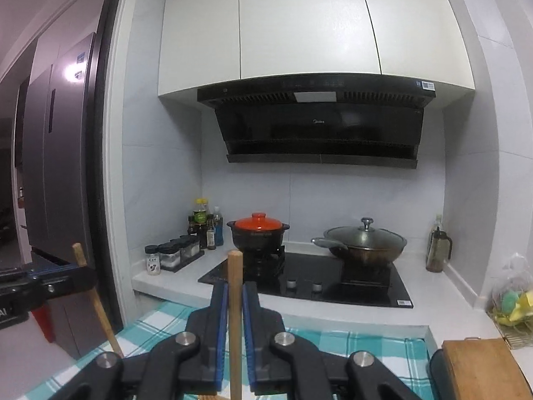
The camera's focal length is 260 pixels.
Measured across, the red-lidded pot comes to 19.9 cm.
